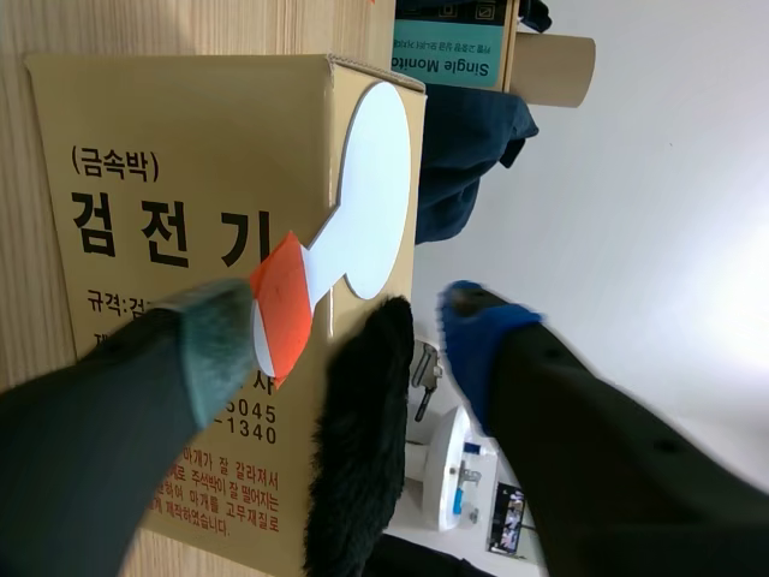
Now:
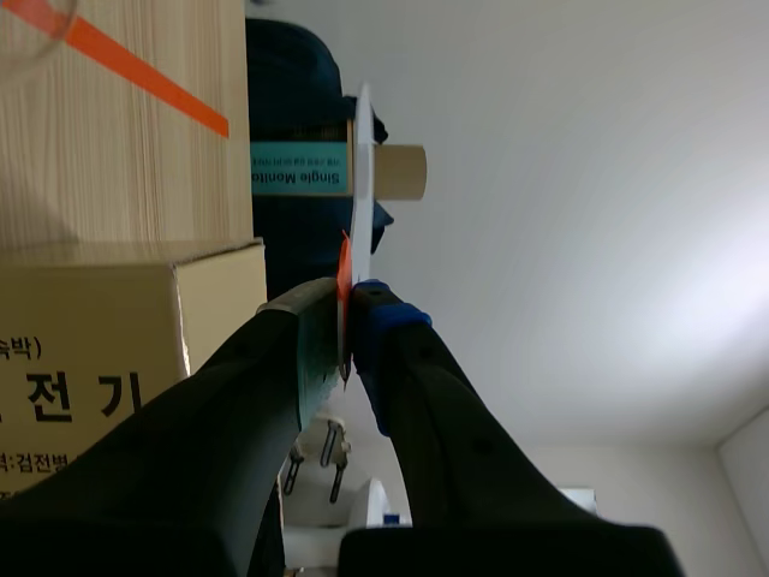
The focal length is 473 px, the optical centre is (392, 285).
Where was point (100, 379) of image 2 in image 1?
[223, 216]
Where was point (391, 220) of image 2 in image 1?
[535, 131]
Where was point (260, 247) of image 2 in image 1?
[421, 95]
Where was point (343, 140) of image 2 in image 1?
[499, 23]
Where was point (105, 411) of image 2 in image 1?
[226, 259]
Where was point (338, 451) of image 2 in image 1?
[429, 374]
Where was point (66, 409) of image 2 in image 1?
[183, 250]
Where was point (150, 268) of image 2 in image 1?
[300, 60]
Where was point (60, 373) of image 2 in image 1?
[178, 203]
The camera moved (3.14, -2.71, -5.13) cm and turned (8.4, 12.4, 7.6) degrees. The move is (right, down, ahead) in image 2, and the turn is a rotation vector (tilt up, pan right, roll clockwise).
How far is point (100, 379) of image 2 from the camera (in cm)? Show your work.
In image 1: (223, 216)
Lens distortion: small
With the camera's turn undone = (223, 216) rotated by (-8.4, -12.4, -7.6) degrees = (94, 315)
Disparity in y = 315 − 379 = -64 px
Pixels from centre = 315 − 285 = 30 px
Depth = (focal length × move down − pixels from centre × move ahead) / disparity = (473 × (-2.71) − 30 × (-5.13)) / (-64) = (-1281.83 − (-153.9)) / (-64) = -1127.93 / (-64) = 17.6 cm
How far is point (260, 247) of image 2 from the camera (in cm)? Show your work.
In image 1: (421, 95)
Lens distortion: small
With the camera's turn undone = (421, 95) rotated by (-8.4, -12.4, -7.6) degrees = (299, 174)
Disparity in y = 174 − 247 = -73 px
Pixels from centre = 174 − 285 = -111 px
Depth = (focal length × move down − pixels from centre × move ahead) / disparity = (473 × (-2.71) − (-111) × (-5.13)) / (-73) = (-1281.83 − 569.43) / (-73) = -1851.26 / (-73) = 25.4 cm
